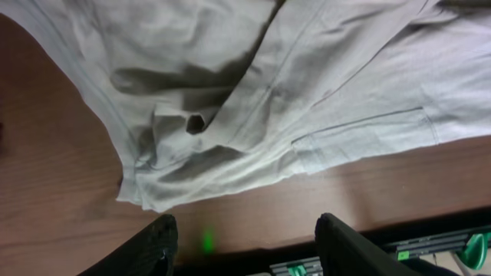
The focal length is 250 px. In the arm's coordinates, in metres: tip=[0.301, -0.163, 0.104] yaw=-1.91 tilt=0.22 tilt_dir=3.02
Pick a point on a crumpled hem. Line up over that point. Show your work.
Crumpled hem: at (200, 154)
Where the gripper would land: (239, 102)
Error right in the picture ≈ -0.034 m
Error up in the picture ≈ -0.058 m
Picture right, in the arm's axes = (cos(yaw), sin(yaw)) = (cos(-1.91), sin(-1.91)) = (-0.333, -0.943)
Picture up, in the arm's axes = (-sin(yaw), cos(yaw)) = (0.943, -0.333)
Move = error right × picture right + error up × picture up = -0.034 × (-0.333, -0.943) + (-0.058) × (0.943, -0.333) = (-0.043, 0.051) m
Goal = tip + move = (0.301, -0.163) + (-0.043, 0.051) = (0.258, -0.112) m
Length of the move = √((-0.043)² + 0.051²) = 0.067 m
Already lined up (within 0.02 m)? 0.067 ≥ 0.02, so no
